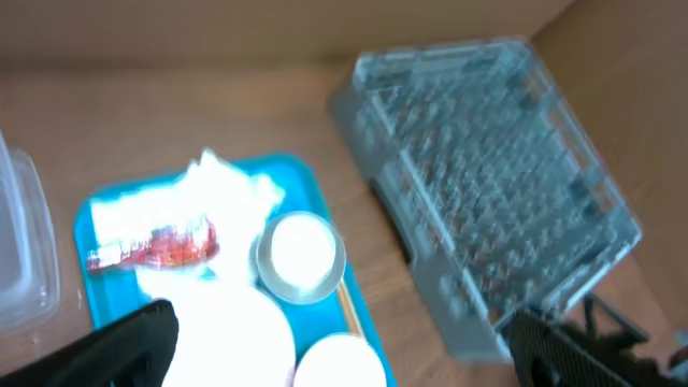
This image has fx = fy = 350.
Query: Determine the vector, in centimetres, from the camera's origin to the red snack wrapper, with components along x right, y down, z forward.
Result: (-20.0, 6.4, 40.9)
